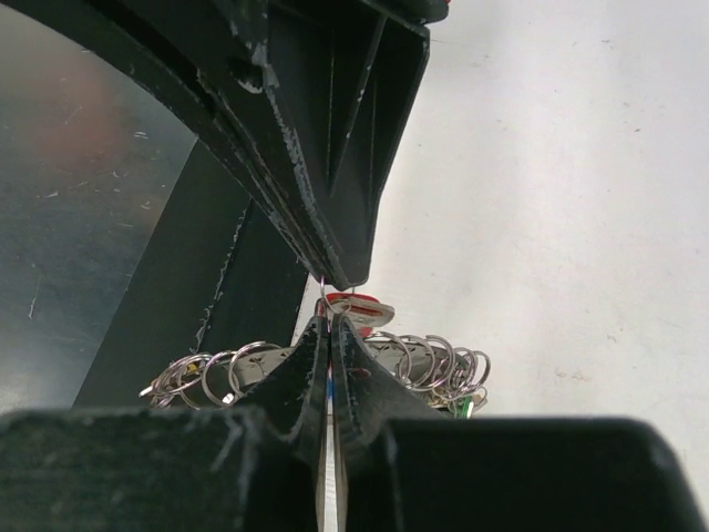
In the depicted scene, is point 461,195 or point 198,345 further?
point 461,195

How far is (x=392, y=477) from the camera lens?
32 mm

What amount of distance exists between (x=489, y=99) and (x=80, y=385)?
0.43 m

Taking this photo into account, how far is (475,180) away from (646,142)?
0.587 ft

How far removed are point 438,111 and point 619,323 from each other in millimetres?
245

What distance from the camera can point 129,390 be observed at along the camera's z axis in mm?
312

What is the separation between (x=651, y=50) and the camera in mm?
533

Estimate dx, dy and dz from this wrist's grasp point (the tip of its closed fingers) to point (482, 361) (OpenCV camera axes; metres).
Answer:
(0.097, 0.048, 0.188)

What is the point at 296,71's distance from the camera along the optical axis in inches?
4.61

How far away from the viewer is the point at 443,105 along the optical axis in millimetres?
467

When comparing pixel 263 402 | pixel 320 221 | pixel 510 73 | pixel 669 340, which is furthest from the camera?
pixel 510 73

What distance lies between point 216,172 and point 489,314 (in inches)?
9.94

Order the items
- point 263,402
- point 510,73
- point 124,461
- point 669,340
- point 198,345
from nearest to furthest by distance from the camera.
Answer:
point 124,461, point 263,402, point 198,345, point 669,340, point 510,73

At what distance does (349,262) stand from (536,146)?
0.35m

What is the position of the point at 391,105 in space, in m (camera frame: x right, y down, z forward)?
(0.011, -0.049, 0.148)

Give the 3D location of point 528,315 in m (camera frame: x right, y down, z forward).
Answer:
(0.129, 0.037, 0.359)

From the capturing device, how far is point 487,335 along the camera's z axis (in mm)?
349

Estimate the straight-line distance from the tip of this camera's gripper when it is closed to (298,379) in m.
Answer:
0.06

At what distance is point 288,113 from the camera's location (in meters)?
0.11

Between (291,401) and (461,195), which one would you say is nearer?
(291,401)

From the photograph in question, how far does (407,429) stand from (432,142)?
0.43 meters

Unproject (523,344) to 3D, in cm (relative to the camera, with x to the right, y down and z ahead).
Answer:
(12.1, 5.6, 34.7)

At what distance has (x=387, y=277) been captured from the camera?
367 millimetres

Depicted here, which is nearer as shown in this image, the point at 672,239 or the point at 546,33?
the point at 672,239

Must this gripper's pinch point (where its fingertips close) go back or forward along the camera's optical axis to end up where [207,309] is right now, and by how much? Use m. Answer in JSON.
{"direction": "forward", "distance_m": 0.195}

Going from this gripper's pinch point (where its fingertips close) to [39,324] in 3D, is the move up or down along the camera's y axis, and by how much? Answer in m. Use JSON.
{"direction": "down", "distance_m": 0.022}

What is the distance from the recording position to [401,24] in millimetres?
133
